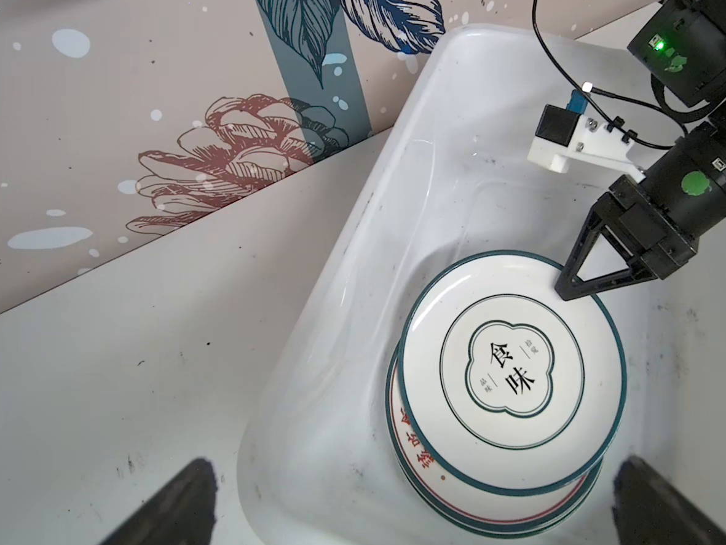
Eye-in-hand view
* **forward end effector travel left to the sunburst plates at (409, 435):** 0.17 m
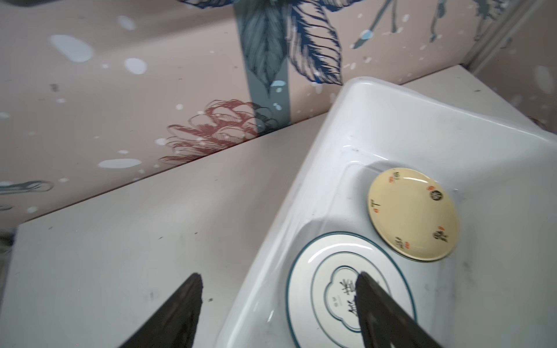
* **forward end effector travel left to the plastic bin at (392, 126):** 0.29 m
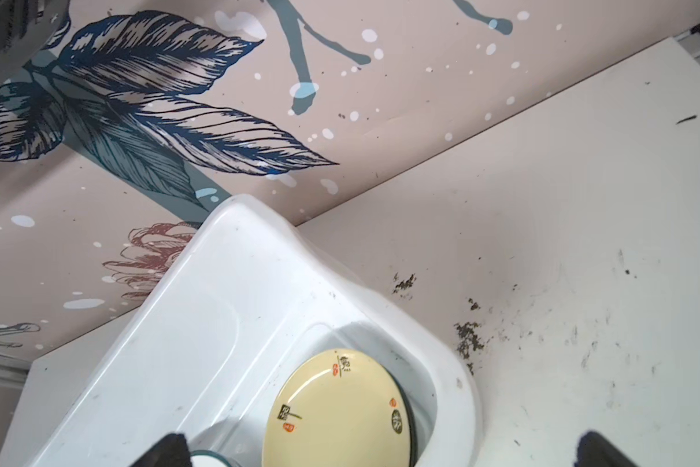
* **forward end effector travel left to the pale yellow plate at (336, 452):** 0.17 m
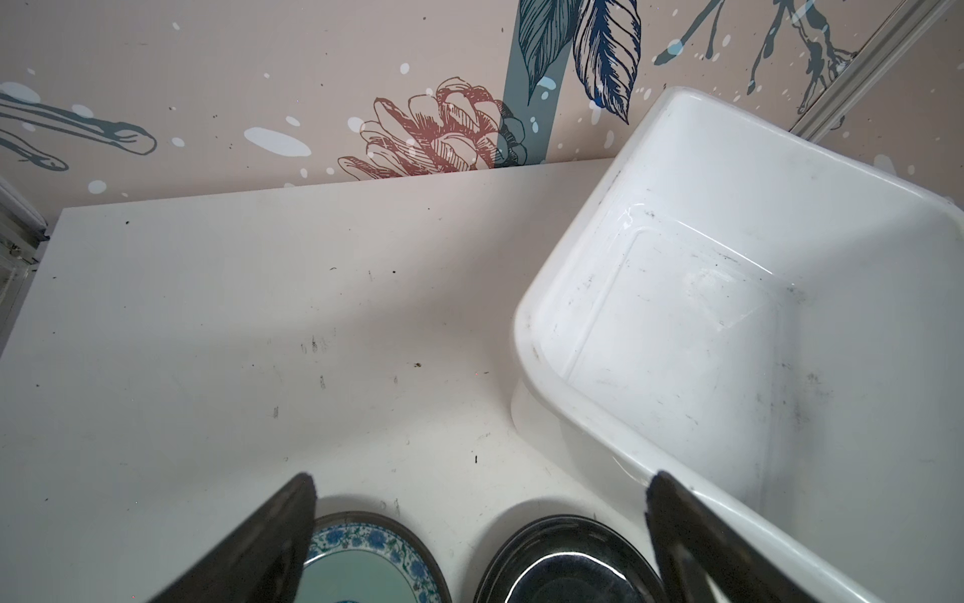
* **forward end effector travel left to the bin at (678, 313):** 0.28 m
